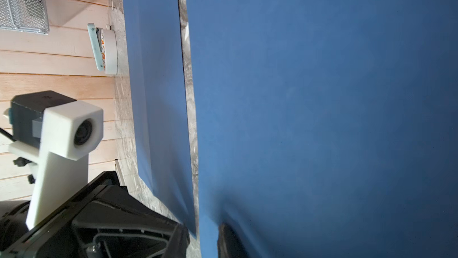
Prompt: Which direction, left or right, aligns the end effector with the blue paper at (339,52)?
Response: Right.

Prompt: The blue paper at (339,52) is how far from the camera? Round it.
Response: Roughly 5 centimetres.

